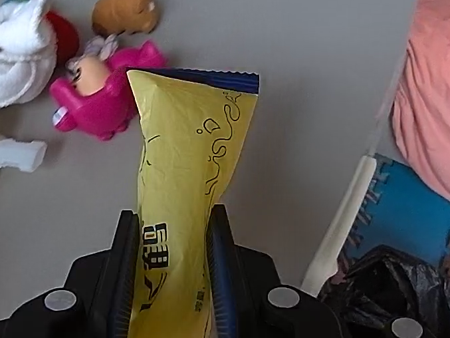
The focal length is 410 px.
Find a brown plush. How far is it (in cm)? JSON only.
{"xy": [125, 9], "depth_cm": 26.1}
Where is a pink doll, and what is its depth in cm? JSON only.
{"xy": [96, 102], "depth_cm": 19.8}
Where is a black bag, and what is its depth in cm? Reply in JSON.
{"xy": [387, 286], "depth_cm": 63.5}
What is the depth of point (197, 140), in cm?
12.8
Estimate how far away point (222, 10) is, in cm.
28.2
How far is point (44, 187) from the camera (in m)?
0.204
